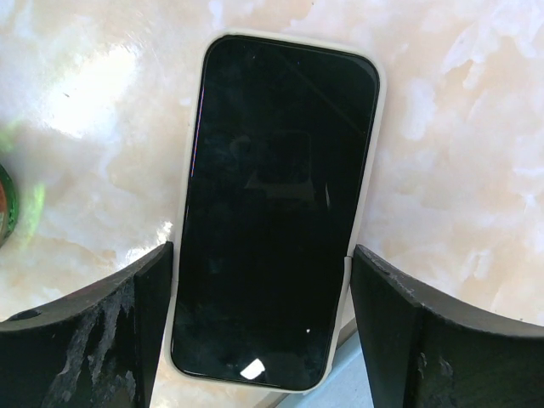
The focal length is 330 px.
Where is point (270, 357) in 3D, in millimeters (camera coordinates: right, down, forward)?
(0, 67, 148)

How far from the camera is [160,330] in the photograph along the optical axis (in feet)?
0.396

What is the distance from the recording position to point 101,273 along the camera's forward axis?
0.500 feet

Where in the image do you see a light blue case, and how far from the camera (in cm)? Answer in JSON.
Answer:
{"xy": [348, 395], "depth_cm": 16.9}

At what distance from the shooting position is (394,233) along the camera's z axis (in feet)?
0.511

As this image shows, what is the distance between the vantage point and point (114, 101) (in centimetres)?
13.9

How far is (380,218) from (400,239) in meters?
0.014

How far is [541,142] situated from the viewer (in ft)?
0.496

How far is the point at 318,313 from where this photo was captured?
0.478 feet

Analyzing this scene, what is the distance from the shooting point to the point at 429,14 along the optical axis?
13.9 cm

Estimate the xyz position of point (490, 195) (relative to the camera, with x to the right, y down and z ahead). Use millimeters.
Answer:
(102, -6, 155)

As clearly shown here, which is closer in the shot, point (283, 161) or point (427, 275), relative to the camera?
point (283, 161)

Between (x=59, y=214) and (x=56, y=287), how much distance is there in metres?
0.035

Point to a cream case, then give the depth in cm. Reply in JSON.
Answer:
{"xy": [276, 204], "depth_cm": 13.8}

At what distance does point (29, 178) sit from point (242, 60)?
10.5 centimetres

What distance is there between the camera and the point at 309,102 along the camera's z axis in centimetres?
13.1

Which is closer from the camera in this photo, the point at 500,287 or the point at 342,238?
the point at 342,238

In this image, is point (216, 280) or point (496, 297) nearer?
point (216, 280)

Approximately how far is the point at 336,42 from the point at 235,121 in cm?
5.5
